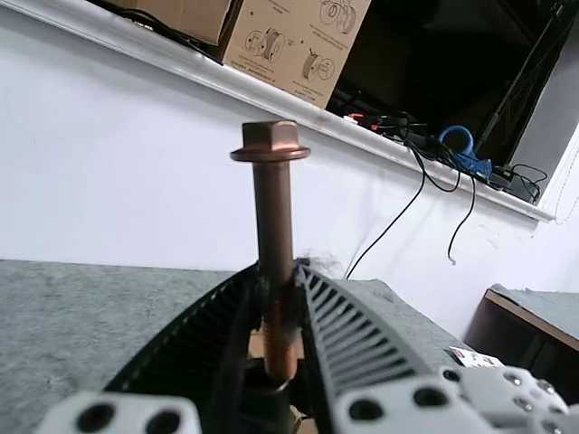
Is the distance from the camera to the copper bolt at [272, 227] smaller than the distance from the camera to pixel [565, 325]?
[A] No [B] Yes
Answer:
B
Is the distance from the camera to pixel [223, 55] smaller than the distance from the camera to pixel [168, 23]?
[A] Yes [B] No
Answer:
B
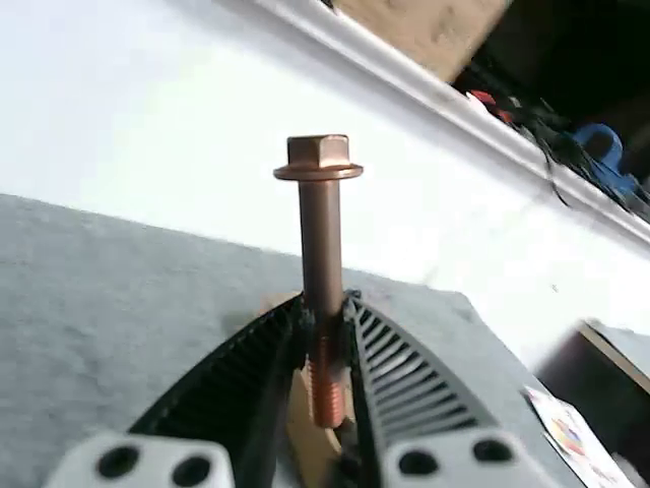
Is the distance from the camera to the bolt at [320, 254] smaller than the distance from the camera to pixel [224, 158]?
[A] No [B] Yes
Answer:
B
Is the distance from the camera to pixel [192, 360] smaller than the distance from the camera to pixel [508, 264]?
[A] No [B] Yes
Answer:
B
